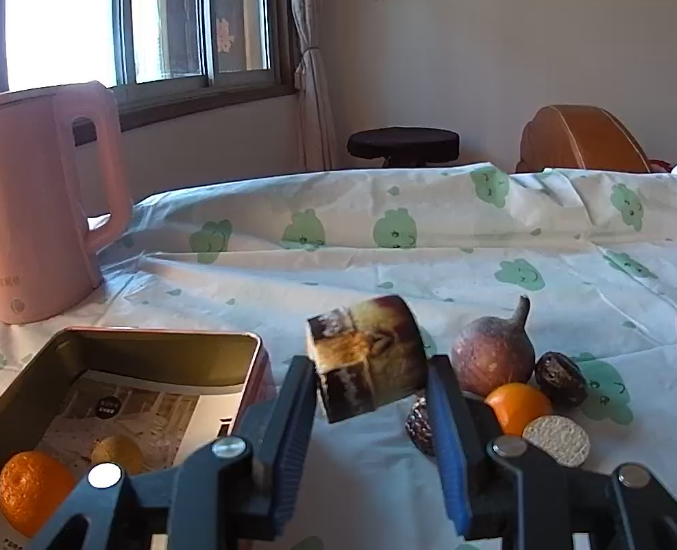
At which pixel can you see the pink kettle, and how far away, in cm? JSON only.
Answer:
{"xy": [40, 204], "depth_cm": 31.1}

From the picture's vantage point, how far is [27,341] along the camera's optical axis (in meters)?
0.296

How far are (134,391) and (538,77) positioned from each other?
2.514m

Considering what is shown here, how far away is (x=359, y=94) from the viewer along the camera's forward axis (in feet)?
7.941

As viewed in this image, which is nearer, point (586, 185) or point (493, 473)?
point (493, 473)

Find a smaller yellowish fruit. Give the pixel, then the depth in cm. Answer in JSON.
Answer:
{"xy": [118, 451], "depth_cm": 17.4}

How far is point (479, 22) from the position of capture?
2.005 metres

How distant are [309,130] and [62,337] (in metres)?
2.226

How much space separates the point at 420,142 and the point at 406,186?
1642 millimetres

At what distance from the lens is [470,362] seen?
21.1 cm

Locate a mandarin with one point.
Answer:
[27,489]

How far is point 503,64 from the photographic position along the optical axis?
2072 mm

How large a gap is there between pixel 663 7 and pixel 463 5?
1.277 m

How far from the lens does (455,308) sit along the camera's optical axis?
30.1 cm

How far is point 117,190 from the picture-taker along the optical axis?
0.361 metres

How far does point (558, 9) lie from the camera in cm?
179.9

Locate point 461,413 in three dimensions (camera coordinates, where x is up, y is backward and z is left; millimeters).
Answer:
(-32, -88, -27)

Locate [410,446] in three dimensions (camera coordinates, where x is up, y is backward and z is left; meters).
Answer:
(-0.087, -0.198, -0.035)

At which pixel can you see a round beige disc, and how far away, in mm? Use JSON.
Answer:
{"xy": [557, 441], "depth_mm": 156}

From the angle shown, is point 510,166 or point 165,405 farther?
point 510,166

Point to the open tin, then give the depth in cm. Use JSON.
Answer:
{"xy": [163, 341], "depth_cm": 22.9}

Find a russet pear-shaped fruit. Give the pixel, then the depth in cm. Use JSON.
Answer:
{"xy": [493, 362], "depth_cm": 20.4}

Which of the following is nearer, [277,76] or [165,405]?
[165,405]
